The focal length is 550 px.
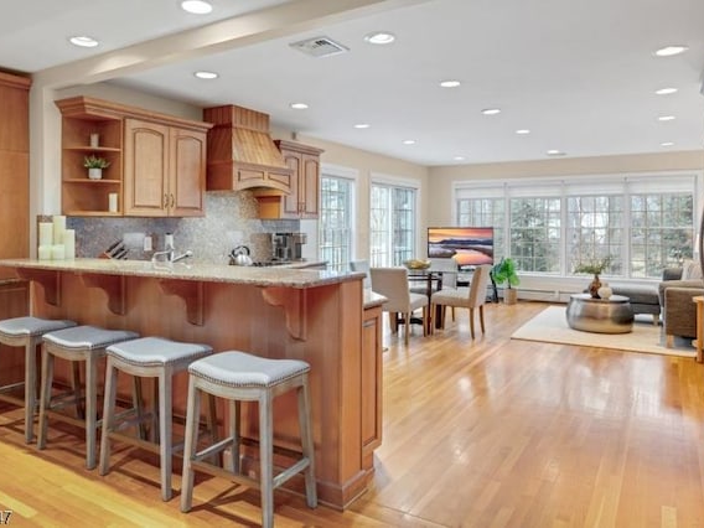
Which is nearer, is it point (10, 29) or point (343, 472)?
point (343, 472)

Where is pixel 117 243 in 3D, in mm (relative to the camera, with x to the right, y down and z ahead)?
(-2022, -176, 4698)

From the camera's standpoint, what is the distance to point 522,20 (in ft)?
10.6

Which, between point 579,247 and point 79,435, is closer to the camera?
point 79,435

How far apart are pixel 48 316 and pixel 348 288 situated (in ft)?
8.15

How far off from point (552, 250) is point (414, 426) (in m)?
7.14

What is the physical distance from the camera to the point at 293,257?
6.55 m

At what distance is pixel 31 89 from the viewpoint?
4.04 meters

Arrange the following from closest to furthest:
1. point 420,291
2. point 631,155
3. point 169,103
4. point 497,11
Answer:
1. point 497,11
2. point 169,103
3. point 420,291
4. point 631,155

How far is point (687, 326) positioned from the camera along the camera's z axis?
19.0ft

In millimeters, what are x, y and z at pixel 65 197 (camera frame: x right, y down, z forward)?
(-2188, -505, 4156)

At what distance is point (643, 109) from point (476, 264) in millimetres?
4510

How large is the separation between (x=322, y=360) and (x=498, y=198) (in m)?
8.31

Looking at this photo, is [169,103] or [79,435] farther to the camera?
[169,103]

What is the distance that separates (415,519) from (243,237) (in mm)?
4204

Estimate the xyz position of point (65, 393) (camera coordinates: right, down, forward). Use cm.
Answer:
(-189, 85, 359)

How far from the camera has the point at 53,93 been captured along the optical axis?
13.2ft

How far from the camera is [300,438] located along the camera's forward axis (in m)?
2.68

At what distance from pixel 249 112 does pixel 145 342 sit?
10.8 feet

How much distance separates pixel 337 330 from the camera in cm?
260

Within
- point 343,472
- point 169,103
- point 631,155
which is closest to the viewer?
point 343,472

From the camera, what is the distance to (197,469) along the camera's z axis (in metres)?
2.50

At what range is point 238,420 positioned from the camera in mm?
2767
